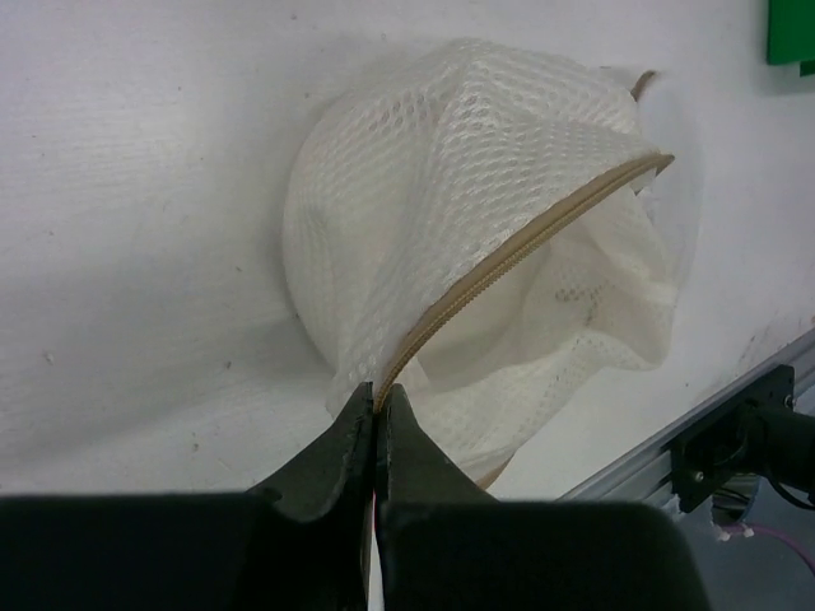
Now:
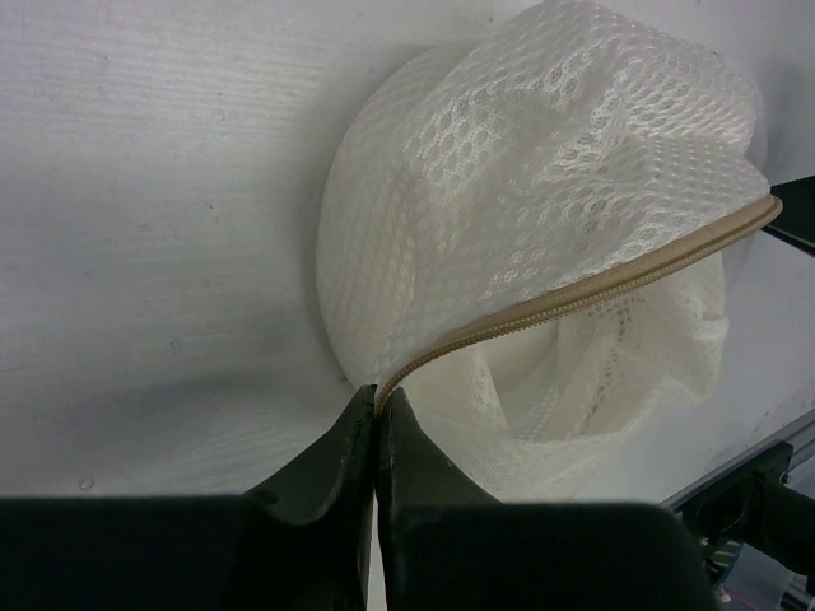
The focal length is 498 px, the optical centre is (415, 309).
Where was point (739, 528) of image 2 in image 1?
[739, 460]
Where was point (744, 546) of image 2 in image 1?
[757, 477]
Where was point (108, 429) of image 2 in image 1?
[2, 437]
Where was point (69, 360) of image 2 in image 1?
out of view
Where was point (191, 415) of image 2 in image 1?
[81, 415]
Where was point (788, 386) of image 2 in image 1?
[772, 308]
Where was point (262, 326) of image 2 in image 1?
[131, 329]
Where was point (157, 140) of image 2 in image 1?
out of view
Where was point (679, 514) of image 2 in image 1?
[666, 454]
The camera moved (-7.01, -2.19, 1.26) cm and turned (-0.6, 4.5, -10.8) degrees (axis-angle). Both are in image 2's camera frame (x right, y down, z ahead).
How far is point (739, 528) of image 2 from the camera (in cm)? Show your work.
Same point in image 1: (739, 460)
Lens distortion: small
Without the rotation = (739, 460) rotated by (0.6, -4.5, 10.8) degrees = (654, 500)
Parallax in x = 654 - 739 = -85 px
Pixels from centre = 654 - 415 = 239 px
Depth = (focal length * move right - pixels from centre * move ahead) / parallax = (498 * (-7.01) - 239 * 1.26) / (-85) = (-3490.98 - 301.14) / (-85) = -3792.12 / (-85) = 44.6 cm
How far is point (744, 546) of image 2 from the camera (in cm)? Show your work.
Same point in image 1: (757, 477)
Lens distortion: small
Without the rotation = (757, 477) rotated by (0.6, -4.5, 10.8) degrees = (667, 518)
Parallax in x = 667 - 744 = -77 px
Pixels from centre = 667 - 415 = 252 px
Depth = (focal length * move right - pixels from centre * move ahead) / parallax = (498 * (-7.01) - 252 * 1.26) / (-77) = (-3490.98 - 317.52) / (-77) = -3808.5 / (-77) = 49.5 cm
